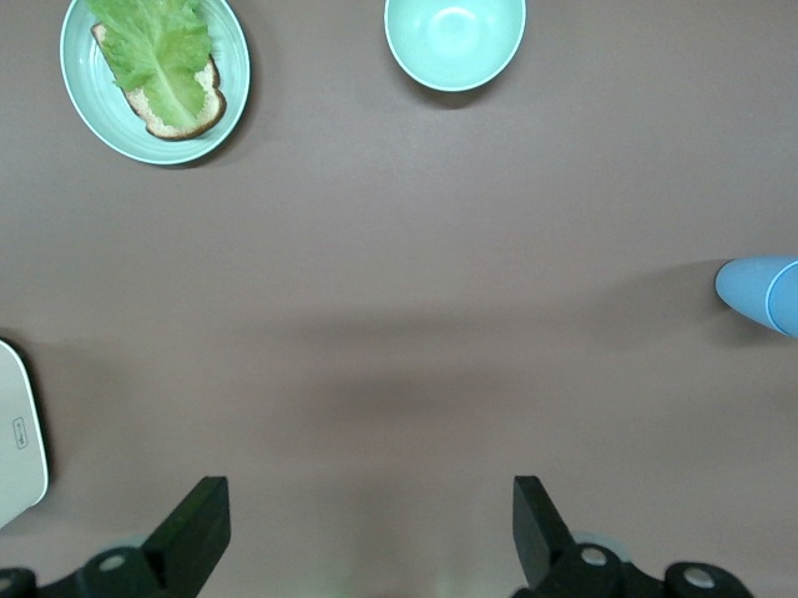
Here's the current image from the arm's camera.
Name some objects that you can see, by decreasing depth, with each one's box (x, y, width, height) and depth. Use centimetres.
1. white plastic object: [0, 340, 49, 187]; 57.7 cm
2. turquoise plate: [60, 0, 191, 164]; 52.5 cm
3. bread slice: [91, 22, 136, 119]; 51.7 cm
4. turquoise bowl: [384, 0, 142, 92]; 50.7 cm
5. green lettuce leaf: [86, 0, 125, 128]; 48.9 cm
6. blue cup: [716, 255, 82, 81]; 46.4 cm

